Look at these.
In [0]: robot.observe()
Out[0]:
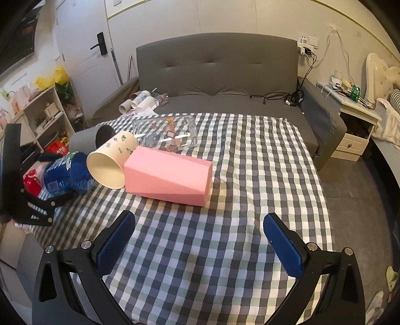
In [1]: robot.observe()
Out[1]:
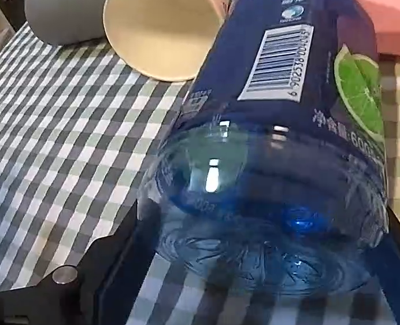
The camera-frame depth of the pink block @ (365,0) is 127 millimetres.
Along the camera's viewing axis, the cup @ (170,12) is 187 millimetres out.
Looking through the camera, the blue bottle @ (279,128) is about 77 millimetres away.
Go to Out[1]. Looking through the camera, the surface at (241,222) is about 83 millimetres away.
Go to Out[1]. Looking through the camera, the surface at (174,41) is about 207 millimetres away.
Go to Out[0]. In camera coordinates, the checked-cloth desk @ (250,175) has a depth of 210 millimetres.
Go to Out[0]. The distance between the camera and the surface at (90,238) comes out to 158 millimetres.
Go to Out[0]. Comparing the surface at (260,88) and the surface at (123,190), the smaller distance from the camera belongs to the surface at (123,190).
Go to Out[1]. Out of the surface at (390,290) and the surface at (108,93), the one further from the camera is the surface at (108,93).
